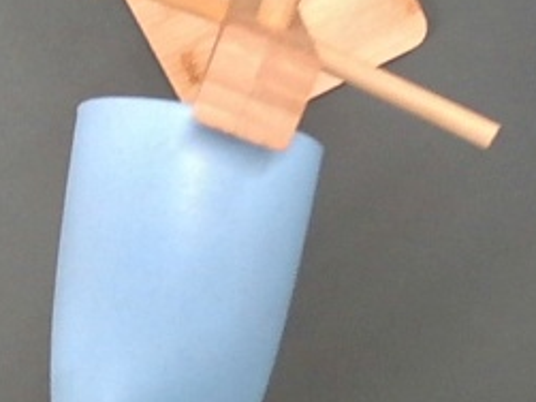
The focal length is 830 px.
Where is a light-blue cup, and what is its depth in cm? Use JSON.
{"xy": [186, 217], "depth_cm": 22.2}
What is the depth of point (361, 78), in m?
0.301
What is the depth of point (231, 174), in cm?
22.2
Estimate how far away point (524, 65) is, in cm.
52.9
